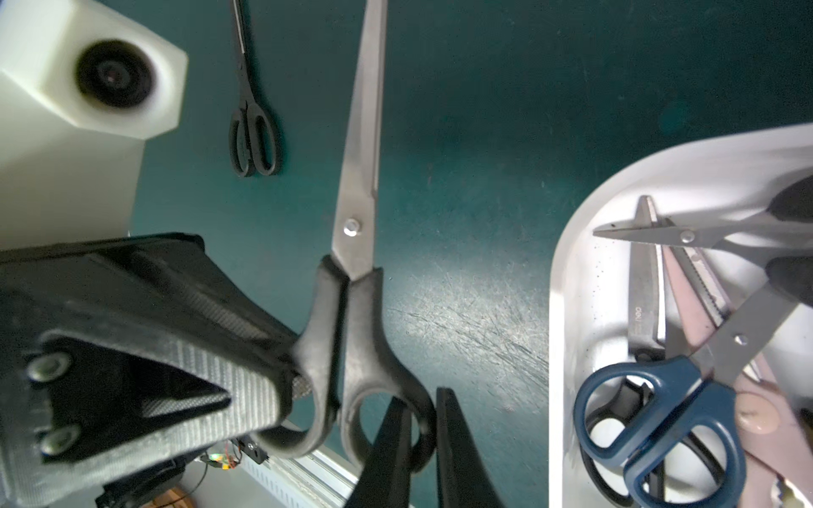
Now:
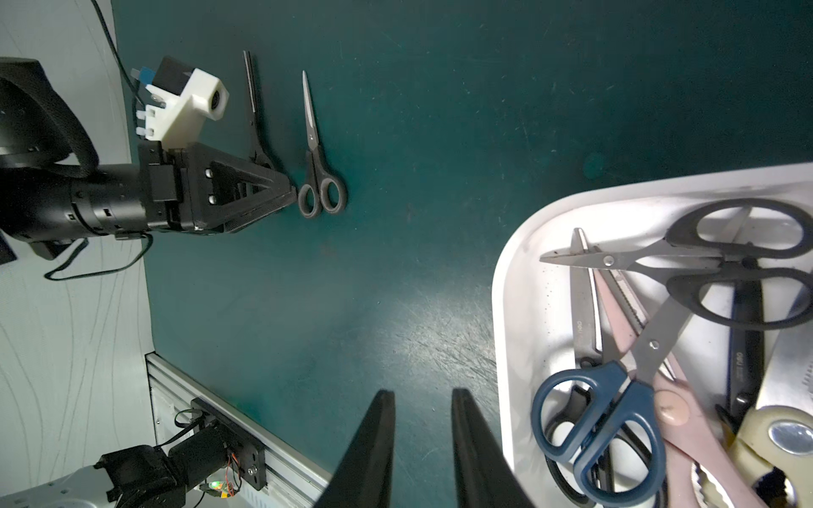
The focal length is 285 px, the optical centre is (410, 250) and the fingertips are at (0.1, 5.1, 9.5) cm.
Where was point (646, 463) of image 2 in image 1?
[714, 472]
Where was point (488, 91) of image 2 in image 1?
[539, 20]
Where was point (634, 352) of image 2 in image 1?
[712, 348]
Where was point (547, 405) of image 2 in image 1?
[590, 399]
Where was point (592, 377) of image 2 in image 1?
[655, 374]
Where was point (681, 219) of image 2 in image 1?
[793, 185]
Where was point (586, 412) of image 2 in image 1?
[645, 413]
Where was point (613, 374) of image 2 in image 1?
[684, 372]
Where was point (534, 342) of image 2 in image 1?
[578, 328]
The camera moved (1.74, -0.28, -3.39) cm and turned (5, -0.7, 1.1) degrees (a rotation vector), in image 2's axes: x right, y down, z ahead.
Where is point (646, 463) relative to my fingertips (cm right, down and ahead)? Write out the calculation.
Match in image 1: (714, 472)
Lens distortion: small
With the camera's turn undone = (714, 472) rotated by (-5, 0.7, -1.1) degrees = (750, 512)
Shift in x = 750 − 646 = 104 px
Pixels from centre = 750 − 410 = 340 px
Depth = (focal length × move right − pixels from centre × move ahead) ÷ shift = (285 × 1.74 − 340 × (-3.39)) ÷ 104 = (495.9 − (-1152.6)) ÷ 104 = 1648.5 ÷ 104 = 15.9 cm
Right of the camera ≈ 13.2 cm
Down from the camera ≈ 11.1 cm
From the fingertips = (right, down, depth) − fingertips = (13.2, 11.1, 15.9) − (0.1, 5.1, 9.5) = (13.1, 6.0, 6.4) cm
Between the fingers? no
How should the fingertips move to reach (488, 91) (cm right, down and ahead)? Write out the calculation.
Match in image 1: (539, 20)
Lens distortion: small
With the camera's turn undone = (539, 20) rotated by (-5, 0.7, -1.1) degrees = (531, 55)
Shift in x = 531 − 488 = 43 px
Pixels from centre = 531 − 410 = 121 px
Depth = (focal length × move right − pixels from centre × move ahead) ÷ shift = (285 × 1.74 − 121 × (-3.39)) ÷ 43 = (495.9 − (-410.19)) ÷ 43 = 906.09 ÷ 43 = 21.1 cm
Right of the camera ≈ 5.8 cm
Down from the camera ≈ -11.0 cm
From the fingertips = (right, down, depth) − fingertips = (5.8, -11.0, 21.1) − (0.1, 5.1, 9.5) = (5.7, -16.1, 11.6) cm
Between the fingers? no
